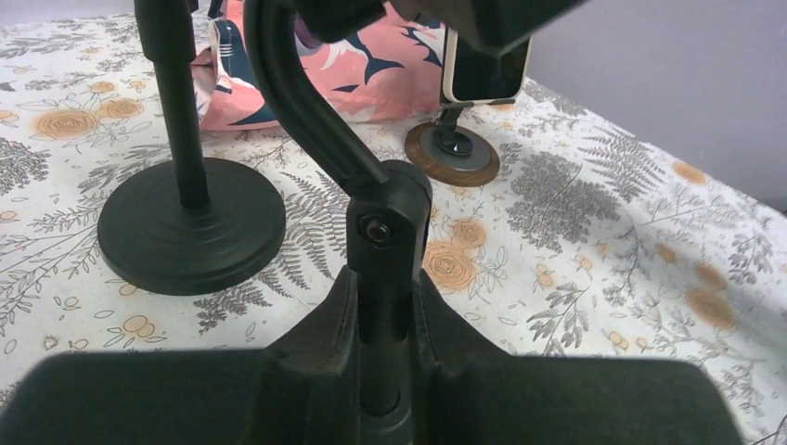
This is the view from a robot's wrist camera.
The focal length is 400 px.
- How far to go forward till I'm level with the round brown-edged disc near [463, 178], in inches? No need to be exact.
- About 7in.
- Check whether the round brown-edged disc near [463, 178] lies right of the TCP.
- yep
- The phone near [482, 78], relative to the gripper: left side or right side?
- Right, no doubt.
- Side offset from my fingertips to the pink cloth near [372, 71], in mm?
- 19mm left, approximately.
